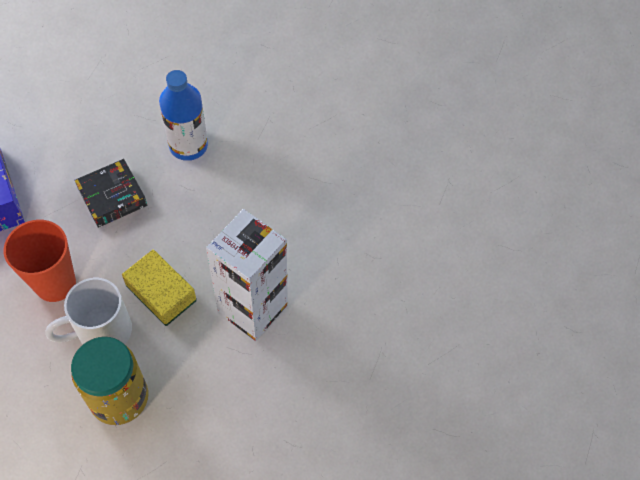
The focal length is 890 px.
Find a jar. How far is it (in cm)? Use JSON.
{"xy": [109, 380], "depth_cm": 110.6}
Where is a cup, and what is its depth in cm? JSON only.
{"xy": [39, 255], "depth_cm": 128.7}
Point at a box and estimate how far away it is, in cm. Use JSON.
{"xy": [249, 273], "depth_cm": 110.0}
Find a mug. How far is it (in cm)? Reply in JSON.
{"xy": [93, 311], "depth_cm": 128.5}
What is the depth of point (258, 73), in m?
1.506
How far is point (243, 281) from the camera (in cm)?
111.6
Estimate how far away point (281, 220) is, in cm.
137.0
